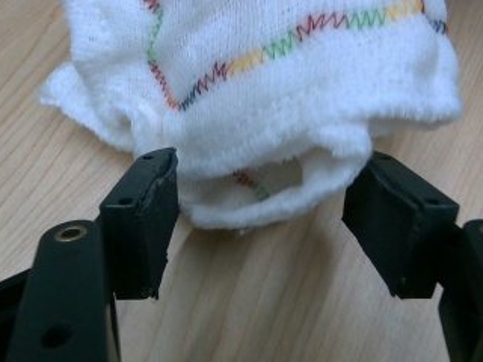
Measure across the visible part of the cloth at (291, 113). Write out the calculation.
Real span ≈ 13.3 cm
Opposite edges: (65, 113), (459, 113)
Span in pixels = 459 − 65 = 394 px
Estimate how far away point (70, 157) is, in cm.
12.8
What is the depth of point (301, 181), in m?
0.087
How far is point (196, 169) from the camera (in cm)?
9.1
